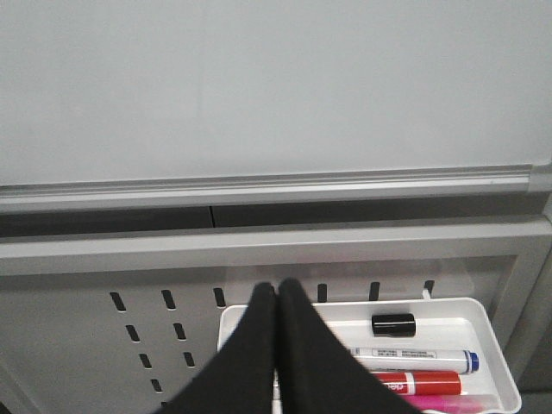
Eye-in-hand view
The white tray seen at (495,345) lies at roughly 29 centimeters from the camera.
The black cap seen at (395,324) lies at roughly 32 centimeters from the camera.
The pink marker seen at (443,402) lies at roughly 28 centimeters from the camera.
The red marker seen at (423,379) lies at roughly 29 centimeters from the camera.
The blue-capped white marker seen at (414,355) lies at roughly 30 centimeters from the camera.
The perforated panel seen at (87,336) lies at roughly 36 centimeters from the camera.
